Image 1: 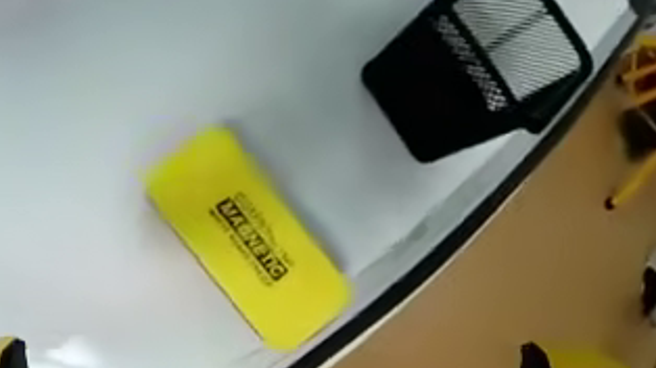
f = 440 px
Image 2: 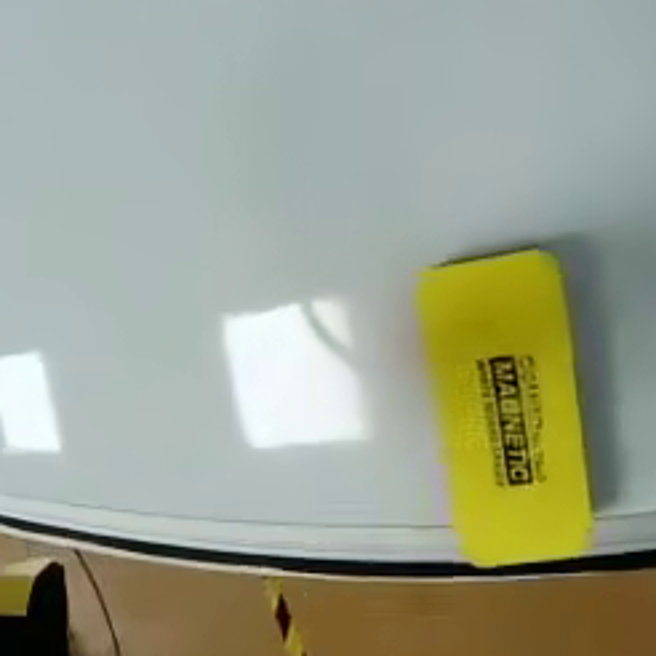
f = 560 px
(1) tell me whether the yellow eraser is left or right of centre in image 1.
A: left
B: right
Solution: A
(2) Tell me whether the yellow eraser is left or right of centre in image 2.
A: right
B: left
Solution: A
